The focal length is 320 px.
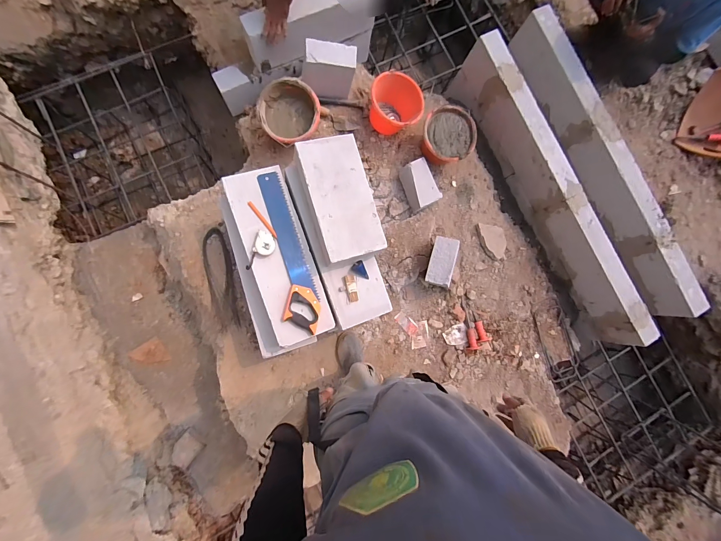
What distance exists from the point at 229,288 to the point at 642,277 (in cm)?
189.8

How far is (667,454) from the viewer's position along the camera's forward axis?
1.98 meters

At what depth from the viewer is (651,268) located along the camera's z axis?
1.47 metres

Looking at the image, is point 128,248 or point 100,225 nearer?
point 128,248

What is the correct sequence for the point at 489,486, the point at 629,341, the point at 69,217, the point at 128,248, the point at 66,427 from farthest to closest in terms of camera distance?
the point at 69,217, the point at 128,248, the point at 629,341, the point at 66,427, the point at 489,486

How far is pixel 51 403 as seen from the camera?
3.628 ft

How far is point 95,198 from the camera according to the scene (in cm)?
206.0

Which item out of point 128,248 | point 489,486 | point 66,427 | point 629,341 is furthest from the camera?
point 128,248

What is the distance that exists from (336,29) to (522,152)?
3.282 feet

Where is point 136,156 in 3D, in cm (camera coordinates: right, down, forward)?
(-155.0, -79.0, 219.9)

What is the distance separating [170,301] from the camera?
58.78 inches

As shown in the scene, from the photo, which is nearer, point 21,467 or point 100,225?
point 21,467

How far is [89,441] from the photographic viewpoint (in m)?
1.14

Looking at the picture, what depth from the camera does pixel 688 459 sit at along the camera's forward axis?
1898mm

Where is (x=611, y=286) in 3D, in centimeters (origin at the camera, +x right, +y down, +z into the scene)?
(108.7, 6.9, 137.6)

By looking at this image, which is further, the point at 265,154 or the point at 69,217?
the point at 69,217

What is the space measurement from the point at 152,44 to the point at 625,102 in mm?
2626

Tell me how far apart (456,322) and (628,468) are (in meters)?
1.59

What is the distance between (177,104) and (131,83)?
0.911ft

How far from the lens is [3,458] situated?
92.4cm

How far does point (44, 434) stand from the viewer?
1038 mm

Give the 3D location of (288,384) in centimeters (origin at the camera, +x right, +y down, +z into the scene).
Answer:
(-29.6, 46.7, 129.9)

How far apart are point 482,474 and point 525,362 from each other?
1.43m
